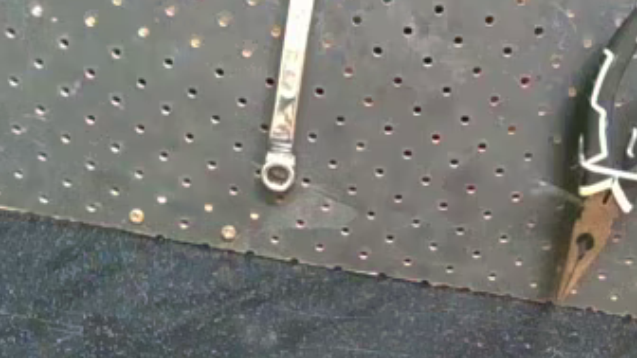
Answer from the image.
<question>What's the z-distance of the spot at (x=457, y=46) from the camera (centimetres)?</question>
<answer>30.5 centimetres</answer>
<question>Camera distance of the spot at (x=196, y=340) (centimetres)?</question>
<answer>30.5 centimetres</answer>
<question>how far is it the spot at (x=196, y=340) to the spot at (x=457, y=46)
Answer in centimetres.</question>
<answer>19.4 centimetres</answer>
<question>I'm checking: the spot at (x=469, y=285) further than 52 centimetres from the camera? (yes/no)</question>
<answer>no</answer>
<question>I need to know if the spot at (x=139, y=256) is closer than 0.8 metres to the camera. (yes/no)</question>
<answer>yes</answer>
